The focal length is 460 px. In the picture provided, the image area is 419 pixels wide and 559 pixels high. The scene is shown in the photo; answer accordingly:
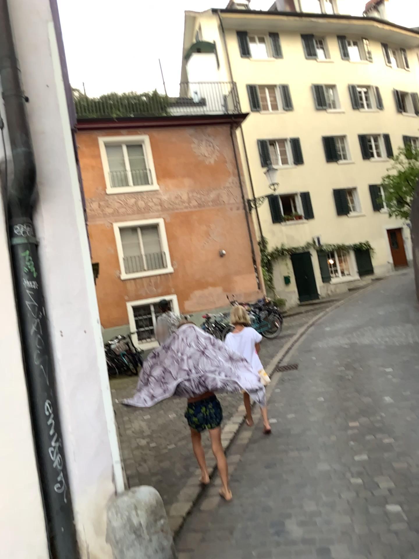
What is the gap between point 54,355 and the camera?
2.26 m

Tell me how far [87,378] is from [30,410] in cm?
30

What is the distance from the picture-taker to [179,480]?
3.65 meters

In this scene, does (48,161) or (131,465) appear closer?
(48,161)

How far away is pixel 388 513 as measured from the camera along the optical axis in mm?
2750

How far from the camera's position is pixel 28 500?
2076 mm

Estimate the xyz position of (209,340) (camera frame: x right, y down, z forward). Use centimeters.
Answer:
(-1, 46, 342)

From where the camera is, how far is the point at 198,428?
3303 millimetres

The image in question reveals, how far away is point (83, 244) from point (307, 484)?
2.29 meters

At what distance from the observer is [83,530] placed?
7.19 ft

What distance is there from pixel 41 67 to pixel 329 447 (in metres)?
3.46

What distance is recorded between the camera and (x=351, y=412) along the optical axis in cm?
463

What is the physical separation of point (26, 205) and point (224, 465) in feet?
8.76

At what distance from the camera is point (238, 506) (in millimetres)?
3127

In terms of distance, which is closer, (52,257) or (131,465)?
(52,257)

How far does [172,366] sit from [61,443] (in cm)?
114

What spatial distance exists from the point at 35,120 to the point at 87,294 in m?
0.92

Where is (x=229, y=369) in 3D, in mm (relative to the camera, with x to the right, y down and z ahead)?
(132, 639, 3248)

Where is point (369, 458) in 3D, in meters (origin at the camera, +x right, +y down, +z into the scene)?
(1.21, 1.38, 3.54)

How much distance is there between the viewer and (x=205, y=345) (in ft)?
11.0
